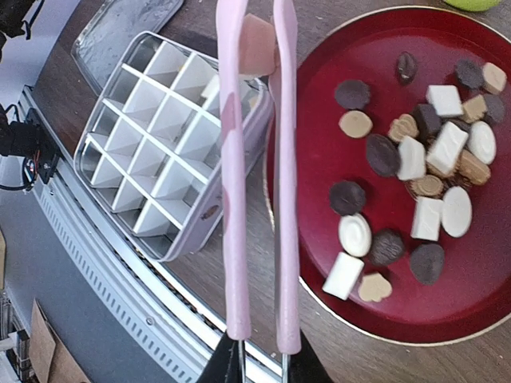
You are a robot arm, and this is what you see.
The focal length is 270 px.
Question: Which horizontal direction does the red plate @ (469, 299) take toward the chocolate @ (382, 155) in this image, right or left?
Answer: Left.

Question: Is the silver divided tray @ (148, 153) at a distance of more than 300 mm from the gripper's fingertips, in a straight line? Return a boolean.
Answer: False

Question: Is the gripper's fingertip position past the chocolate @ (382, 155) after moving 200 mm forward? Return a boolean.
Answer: True

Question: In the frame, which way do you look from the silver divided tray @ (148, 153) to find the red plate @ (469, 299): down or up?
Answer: Down.

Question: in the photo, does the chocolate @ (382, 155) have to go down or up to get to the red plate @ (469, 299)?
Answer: Down.

